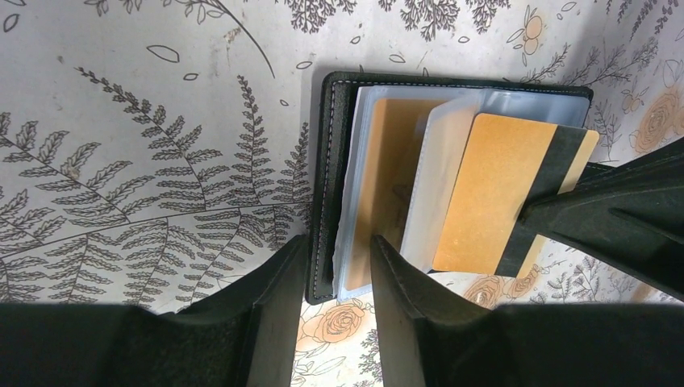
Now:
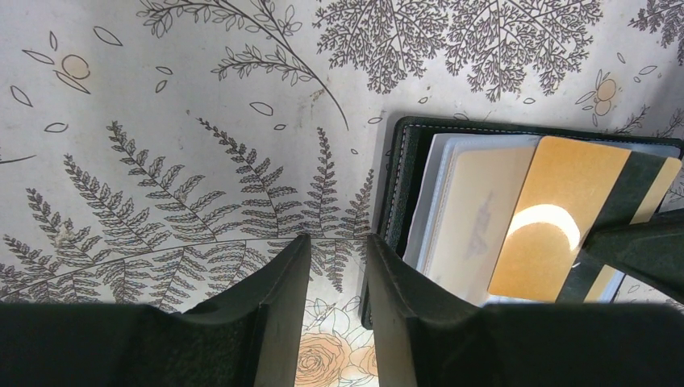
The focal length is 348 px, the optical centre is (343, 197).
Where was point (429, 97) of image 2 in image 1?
[362, 37]
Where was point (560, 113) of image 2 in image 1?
[493, 52]
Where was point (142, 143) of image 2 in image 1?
[0, 104]
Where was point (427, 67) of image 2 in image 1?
[356, 0]
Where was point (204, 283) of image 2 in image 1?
[121, 273]
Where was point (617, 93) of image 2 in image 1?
[543, 31]
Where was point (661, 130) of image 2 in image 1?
[579, 68]
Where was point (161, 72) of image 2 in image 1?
[8, 2]
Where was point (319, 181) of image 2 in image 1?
[246, 140]
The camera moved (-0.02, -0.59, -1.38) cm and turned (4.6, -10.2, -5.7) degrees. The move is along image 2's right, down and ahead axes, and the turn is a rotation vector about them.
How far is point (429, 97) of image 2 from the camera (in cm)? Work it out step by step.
In image 1: (362, 37)
Lens distortion: small
Corrected for the turn = (362, 37) rotated by (-4.6, 10.2, 5.7) degrees = (438, 71)
Parallax in y = 71 - 97 = -26 px
Pixels from centre = 71 - 197 = -126 px
Depth = (focal length * move down - pixels from centre * move ahead) / parallax = (348 * (-0.59) - (-126) * (-1.38)) / (-26) = (-205.32 - 173.88) / (-26) = -379.2 / (-26) = 14.6 cm
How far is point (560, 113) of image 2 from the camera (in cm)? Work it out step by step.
In image 1: (493, 52)
Lens distortion: small
Corrected for the turn = (493, 52) rotated by (-4.6, 10.2, 5.7) degrees = (581, 91)
Parallax in y = 91 - 113 = -22 px
Pixels from centre = 91 - 197 = -106 px
Depth = (focal length * move down - pixels from centre * move ahead) / parallax = (348 * (-0.59) - (-106) * (-1.38)) / (-22) = (-205.32 - 146.28) / (-22) = -351.6 / (-22) = 16.0 cm
